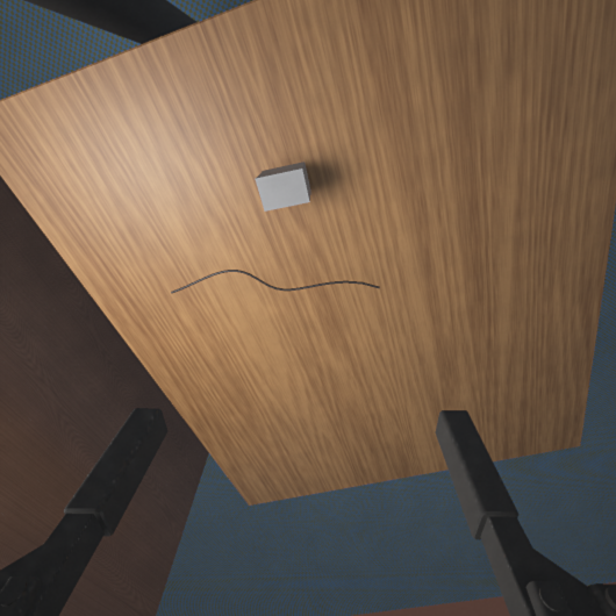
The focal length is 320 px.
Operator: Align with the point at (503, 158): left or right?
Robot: right
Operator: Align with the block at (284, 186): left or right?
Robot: left
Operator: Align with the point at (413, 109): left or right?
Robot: right
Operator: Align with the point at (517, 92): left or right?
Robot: right
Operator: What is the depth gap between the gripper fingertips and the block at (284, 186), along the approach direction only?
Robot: 284 millimetres
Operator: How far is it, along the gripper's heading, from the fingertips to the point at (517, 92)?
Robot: 339 millimetres
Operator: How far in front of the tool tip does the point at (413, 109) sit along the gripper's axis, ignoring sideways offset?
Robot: 338 millimetres
